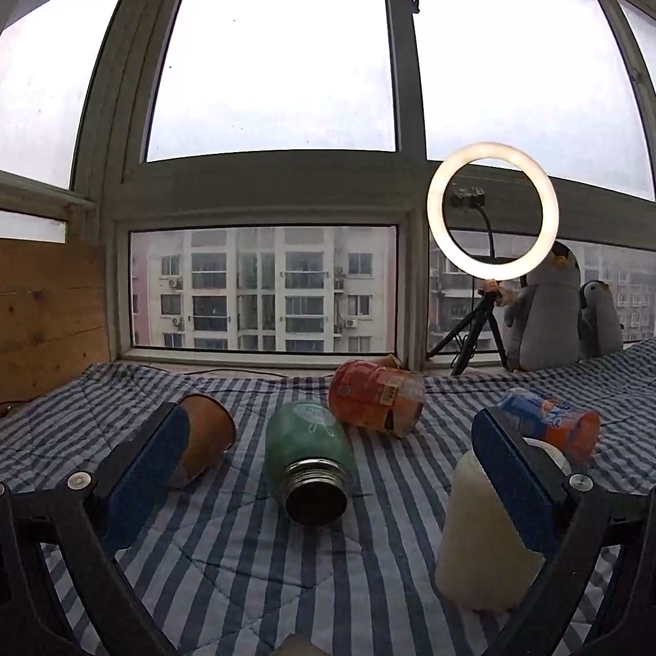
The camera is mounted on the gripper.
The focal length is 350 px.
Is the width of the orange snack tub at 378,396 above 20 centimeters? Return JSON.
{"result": false}
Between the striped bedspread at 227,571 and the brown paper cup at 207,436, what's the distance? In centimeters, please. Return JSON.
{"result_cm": 14.5}
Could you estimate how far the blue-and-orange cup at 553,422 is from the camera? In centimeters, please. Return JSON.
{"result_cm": 29.5}
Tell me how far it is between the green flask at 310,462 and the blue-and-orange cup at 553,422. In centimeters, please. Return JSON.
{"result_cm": 24.9}
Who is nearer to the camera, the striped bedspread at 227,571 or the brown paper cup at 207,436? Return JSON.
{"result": "striped bedspread"}
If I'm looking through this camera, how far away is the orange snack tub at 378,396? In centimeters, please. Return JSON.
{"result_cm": 39.7}
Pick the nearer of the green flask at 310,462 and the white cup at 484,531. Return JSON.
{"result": "white cup"}
